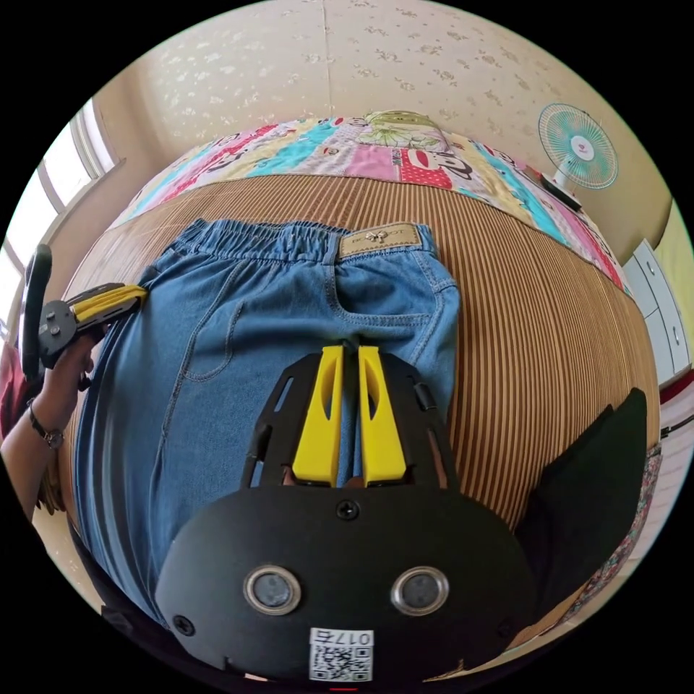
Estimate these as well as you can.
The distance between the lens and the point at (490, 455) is 13 centimeters.
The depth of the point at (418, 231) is 16 centimeters.
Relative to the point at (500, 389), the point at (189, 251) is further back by 5 centimeters.
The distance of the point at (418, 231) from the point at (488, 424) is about 18 centimeters.
